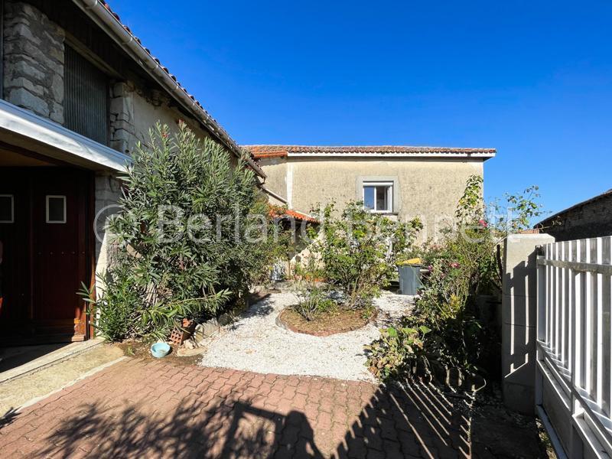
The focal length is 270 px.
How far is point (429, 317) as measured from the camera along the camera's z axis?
5.02 m

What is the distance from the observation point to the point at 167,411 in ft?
9.84

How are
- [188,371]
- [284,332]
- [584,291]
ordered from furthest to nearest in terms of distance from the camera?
[284,332] → [188,371] → [584,291]

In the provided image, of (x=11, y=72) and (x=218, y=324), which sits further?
(x=218, y=324)

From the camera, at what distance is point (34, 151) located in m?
3.94

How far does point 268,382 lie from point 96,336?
11.3 feet

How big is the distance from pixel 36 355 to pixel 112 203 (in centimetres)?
261

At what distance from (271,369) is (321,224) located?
12.5 feet

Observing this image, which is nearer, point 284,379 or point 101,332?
point 284,379

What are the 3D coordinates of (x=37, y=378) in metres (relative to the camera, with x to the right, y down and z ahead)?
(-3.52, 1.95, 3.58)

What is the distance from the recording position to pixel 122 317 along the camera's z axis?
14.9 feet

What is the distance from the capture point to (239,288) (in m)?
6.33

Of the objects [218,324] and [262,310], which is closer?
[218,324]

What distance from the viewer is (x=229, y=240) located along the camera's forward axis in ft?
17.1

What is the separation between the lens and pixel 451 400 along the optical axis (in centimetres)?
329

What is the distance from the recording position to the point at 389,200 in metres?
13.1

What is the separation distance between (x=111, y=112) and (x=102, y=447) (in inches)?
216

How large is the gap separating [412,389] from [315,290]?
2978 mm

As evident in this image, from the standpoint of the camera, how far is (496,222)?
5.49m

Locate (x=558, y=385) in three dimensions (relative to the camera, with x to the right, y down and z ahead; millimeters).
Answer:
(2156, 1332, 2334)

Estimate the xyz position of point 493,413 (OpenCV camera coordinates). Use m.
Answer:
(2.09, 2.05, 3.04)

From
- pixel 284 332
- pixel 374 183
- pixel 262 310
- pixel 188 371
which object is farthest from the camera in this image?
pixel 374 183

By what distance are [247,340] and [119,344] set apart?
7.02 feet
